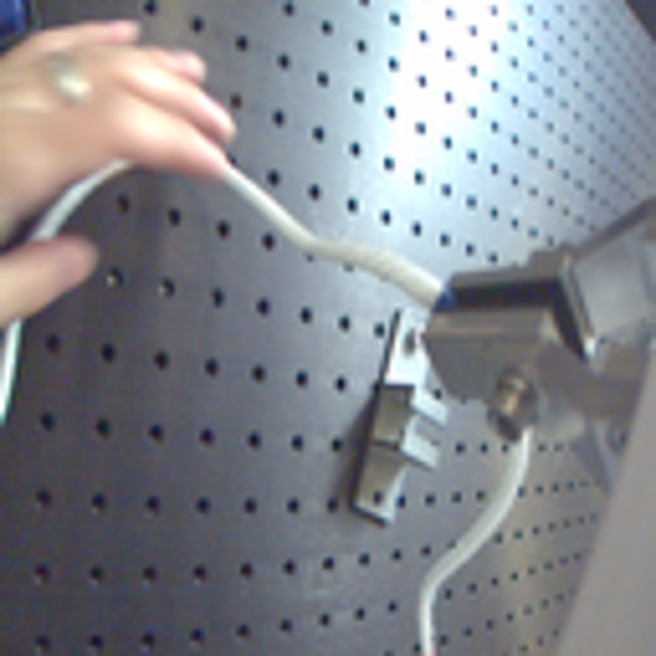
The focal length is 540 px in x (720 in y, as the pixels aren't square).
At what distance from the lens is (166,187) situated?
236 mm

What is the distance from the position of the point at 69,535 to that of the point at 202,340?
0.298 feet

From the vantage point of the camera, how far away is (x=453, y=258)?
34.4 centimetres

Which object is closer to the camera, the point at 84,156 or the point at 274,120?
the point at 84,156

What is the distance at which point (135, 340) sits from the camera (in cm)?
22.7

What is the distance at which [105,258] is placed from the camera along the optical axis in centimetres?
21.9

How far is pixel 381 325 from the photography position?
1.017ft

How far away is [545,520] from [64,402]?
1.179ft

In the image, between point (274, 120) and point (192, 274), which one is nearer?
point (192, 274)

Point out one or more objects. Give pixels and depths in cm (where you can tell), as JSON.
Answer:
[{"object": "bracket", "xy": [392, 448], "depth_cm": 28.2}, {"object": "cable", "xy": [335, 248]}]

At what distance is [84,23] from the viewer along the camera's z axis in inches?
8.32

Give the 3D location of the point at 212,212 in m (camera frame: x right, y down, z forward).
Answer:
(-0.057, -0.043, 0.249)

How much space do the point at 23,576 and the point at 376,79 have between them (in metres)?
0.273

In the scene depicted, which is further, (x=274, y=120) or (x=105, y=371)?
(x=274, y=120)

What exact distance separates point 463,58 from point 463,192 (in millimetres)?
75

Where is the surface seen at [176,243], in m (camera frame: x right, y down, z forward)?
(-0.071, -0.031, 0.239)

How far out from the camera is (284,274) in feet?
0.890

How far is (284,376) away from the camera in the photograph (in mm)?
271
